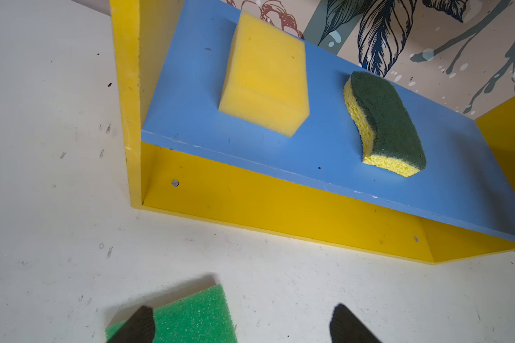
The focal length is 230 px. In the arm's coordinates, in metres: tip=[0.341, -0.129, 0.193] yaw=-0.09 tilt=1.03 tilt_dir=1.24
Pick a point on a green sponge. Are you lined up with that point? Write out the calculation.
Green sponge: at (194, 334)
Going straight down, the gripper lands at: (179, 321)
Gap right in the picture ~ 0.017 m
Gap up in the picture ~ -0.011 m
Picture right, in the arm's axes = (cos(yaw), sin(yaw)) = (cos(-0.09), sin(-0.09)) = (0.996, -0.090)
Picture up, in the arm's axes = (-sin(yaw), cos(yaw)) = (0.090, 0.996)
Move = gap right * picture right + gap up * picture up = 0.017 * (0.996, -0.090) + (-0.011) * (0.090, 0.996) = (0.016, -0.012) m
New position = tip + move = (0.341, -0.129) + (0.016, -0.012) = (0.357, -0.141) m
Distance to move = sqrt(0.016**2 + (-0.012)**2) = 0.02000 m
Lined up (within 0.02 m)? 0.02000 >= 0.02, so no
